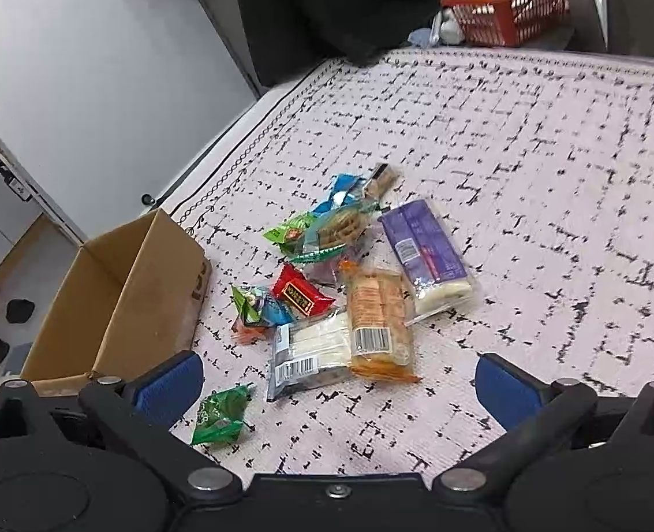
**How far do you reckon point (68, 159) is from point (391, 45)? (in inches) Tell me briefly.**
The real-world distance between point (68, 159) and point (391, 45) is approximately 45.7 inches.

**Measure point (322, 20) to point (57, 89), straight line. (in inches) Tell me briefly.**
The estimated distance from point (57, 89) to point (322, 20) is 41.9 inches.

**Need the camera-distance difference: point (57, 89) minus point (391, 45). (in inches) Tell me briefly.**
Depth-wise, point (57, 89) exceeds point (391, 45) by 20.9 inches.

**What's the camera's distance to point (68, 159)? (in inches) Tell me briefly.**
From the lens, point (68, 159) is about 48.4 inches away.

